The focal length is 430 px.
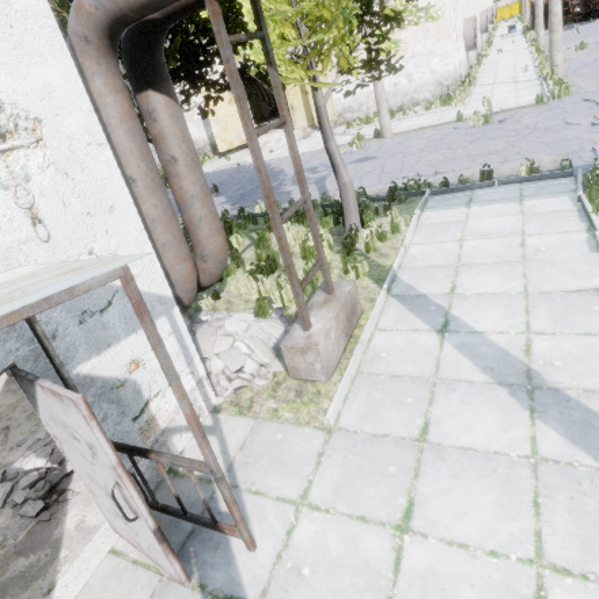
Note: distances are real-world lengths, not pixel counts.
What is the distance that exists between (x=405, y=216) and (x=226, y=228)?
5131mm

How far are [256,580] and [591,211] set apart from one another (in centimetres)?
795

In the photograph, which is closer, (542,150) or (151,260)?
(151,260)

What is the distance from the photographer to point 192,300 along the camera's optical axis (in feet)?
21.9

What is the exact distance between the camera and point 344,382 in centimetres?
570

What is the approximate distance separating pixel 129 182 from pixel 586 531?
5.89 meters

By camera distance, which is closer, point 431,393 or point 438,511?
point 438,511

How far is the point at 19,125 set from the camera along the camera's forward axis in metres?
3.60

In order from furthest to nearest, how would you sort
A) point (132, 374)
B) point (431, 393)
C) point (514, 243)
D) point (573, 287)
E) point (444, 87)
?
point (444, 87) → point (514, 243) → point (573, 287) → point (431, 393) → point (132, 374)

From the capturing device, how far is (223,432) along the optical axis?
18.5ft

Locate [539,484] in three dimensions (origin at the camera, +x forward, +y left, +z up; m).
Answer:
(4.17, -2.09, -1.61)

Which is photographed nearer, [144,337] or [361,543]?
[361,543]

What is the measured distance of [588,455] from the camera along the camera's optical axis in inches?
169

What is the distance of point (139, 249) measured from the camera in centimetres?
488

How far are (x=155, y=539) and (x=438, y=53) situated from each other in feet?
81.5

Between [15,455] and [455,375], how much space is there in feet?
20.1

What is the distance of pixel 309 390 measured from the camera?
5.95 m

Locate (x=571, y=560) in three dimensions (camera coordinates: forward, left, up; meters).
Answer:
(3.61, -2.01, -1.94)

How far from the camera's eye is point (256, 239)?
10.9 m

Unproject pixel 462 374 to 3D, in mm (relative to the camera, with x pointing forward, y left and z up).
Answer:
(5557, -1943, -882)

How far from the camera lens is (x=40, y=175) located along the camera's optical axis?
378 cm

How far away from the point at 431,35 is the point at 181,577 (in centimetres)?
2499

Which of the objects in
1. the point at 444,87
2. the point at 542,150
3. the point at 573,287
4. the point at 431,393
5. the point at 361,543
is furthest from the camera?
the point at 444,87
